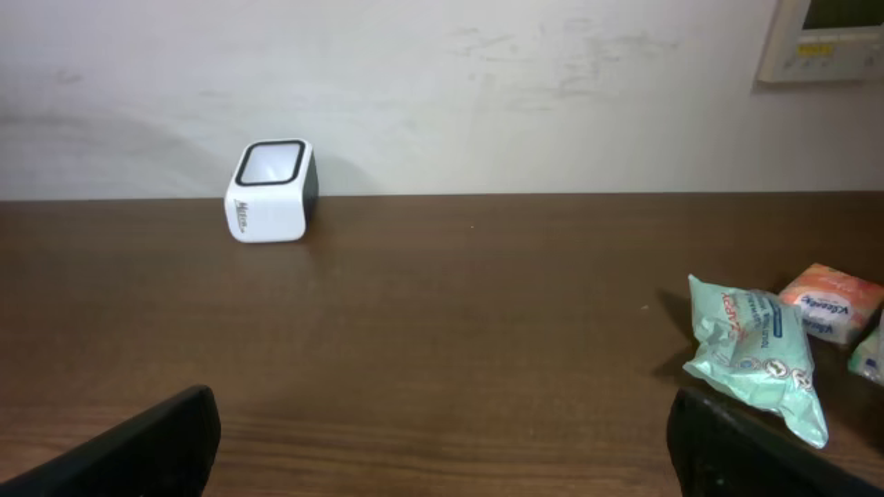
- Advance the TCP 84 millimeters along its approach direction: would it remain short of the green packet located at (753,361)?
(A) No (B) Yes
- (B) Yes
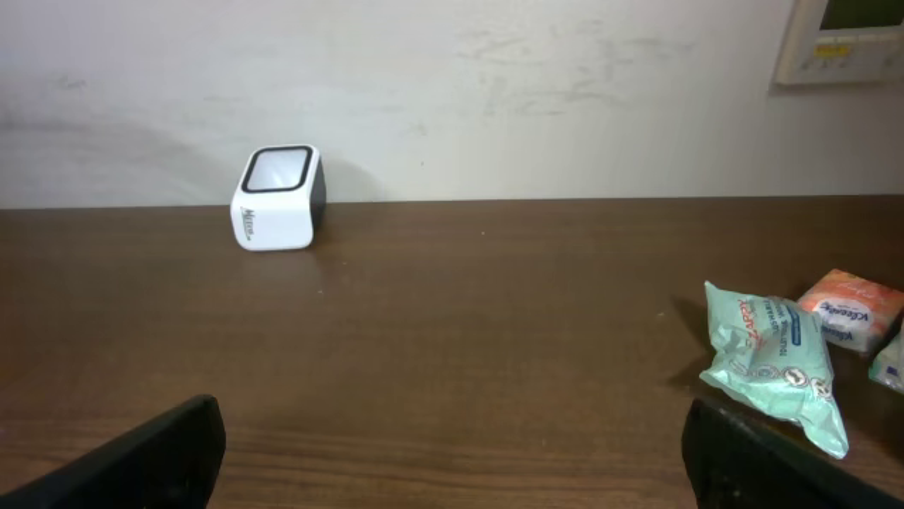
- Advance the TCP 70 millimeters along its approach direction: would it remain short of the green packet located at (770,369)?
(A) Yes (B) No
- (A) Yes
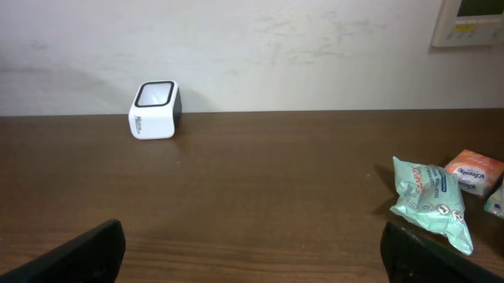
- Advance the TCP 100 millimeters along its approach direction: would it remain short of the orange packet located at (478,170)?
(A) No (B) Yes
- (B) Yes
